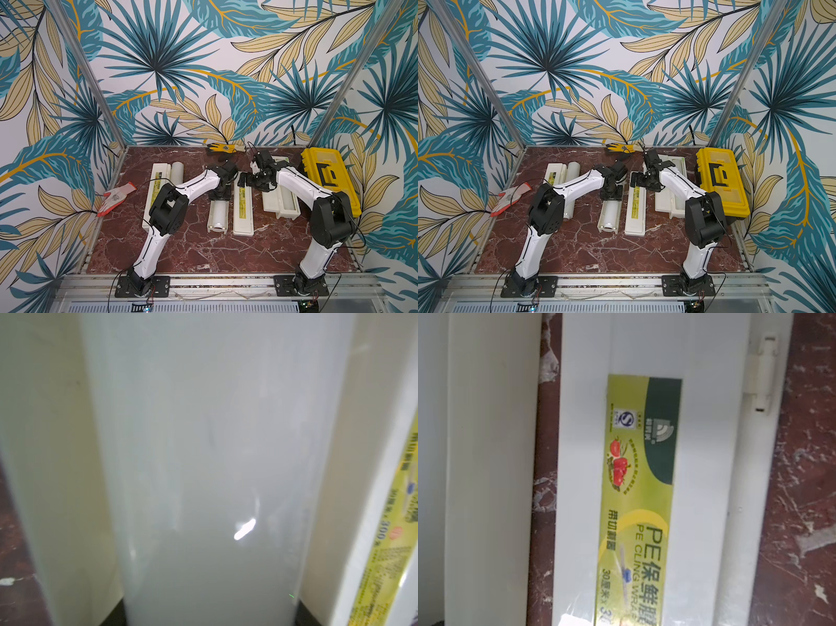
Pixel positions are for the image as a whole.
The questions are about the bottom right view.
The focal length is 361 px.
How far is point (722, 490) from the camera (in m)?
0.14
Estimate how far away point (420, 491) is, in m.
0.16
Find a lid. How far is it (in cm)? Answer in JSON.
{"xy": [716, 369], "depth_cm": 13.5}
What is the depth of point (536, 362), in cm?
19.1
